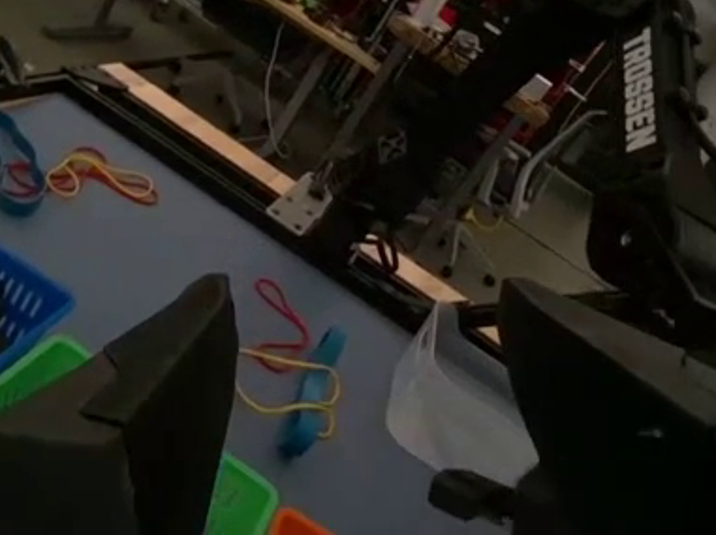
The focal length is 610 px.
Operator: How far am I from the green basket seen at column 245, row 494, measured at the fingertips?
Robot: The green basket seen at column 245, row 494 is 0.266 metres away.
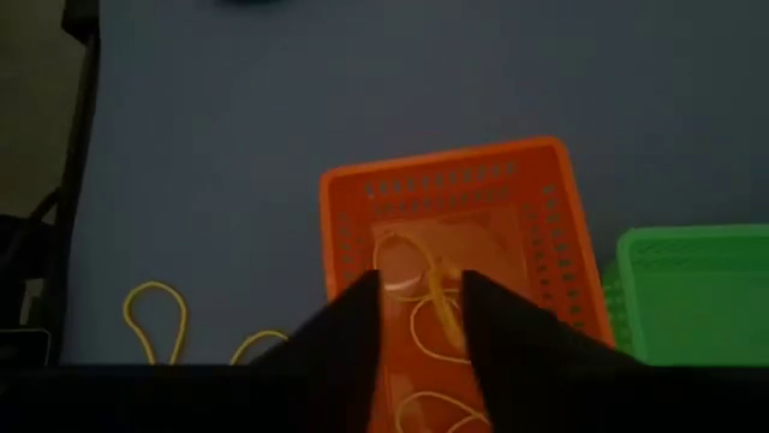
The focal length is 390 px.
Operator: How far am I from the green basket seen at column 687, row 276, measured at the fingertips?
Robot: The green basket seen at column 687, row 276 is 0.172 metres away.
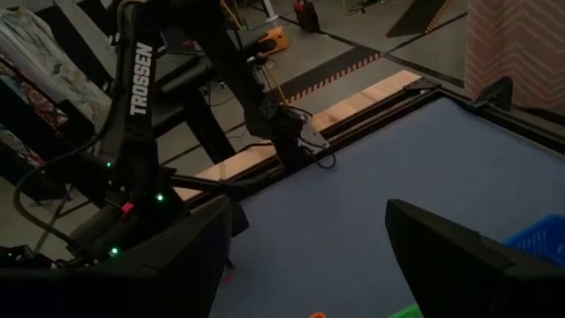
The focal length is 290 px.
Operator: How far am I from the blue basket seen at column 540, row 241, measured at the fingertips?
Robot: The blue basket seen at column 540, row 241 is 0.377 metres away.
